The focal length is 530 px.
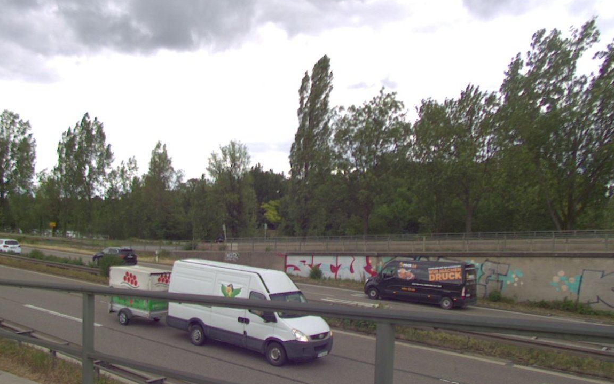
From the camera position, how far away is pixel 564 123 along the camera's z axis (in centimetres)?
4186

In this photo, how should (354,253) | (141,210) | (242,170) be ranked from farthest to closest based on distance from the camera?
(141,210) > (242,170) > (354,253)

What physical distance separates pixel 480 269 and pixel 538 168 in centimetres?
2077

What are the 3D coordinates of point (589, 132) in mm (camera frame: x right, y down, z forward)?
(23914, -4827, 49275)

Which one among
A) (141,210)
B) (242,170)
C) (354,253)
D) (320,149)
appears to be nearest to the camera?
(354,253)

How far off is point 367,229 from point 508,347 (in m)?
31.2

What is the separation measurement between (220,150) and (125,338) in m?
49.4

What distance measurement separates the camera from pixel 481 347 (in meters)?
18.9

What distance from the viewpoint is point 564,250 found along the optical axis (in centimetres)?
3692

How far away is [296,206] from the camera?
51147 mm

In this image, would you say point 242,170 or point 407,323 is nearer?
point 407,323

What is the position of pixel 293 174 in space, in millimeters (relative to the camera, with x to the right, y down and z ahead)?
(-1544, -1752, 58132)

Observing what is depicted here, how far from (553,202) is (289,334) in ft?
126

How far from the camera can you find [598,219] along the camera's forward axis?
44.7 m

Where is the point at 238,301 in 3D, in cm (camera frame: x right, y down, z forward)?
(-231, 355, 1745)

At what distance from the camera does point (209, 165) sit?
64.4 m

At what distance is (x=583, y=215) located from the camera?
4641 cm

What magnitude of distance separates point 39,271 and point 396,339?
90.3 feet

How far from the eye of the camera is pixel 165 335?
17.7 meters

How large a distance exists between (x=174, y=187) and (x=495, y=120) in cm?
4827

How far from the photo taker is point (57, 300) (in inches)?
968

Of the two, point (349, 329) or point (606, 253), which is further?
point (606, 253)

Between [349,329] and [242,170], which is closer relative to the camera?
[349,329]
